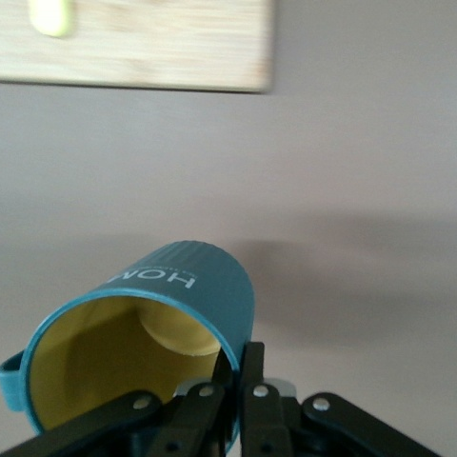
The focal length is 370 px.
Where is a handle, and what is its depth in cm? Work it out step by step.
Position in the image: (9, 375)
Edge pixels: (9, 358), (10, 410)
Size in pixels = sqrt((10 - 9)**2 + (410 - 358)**2) = 52 px
Physical size ~ 1.9 cm
Depth = focal length * physical size / size in pixels = 370 * 1.9 / 52 = 13.5 cm
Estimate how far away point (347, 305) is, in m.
0.331
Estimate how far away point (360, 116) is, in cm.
29.8
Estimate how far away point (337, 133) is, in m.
0.301
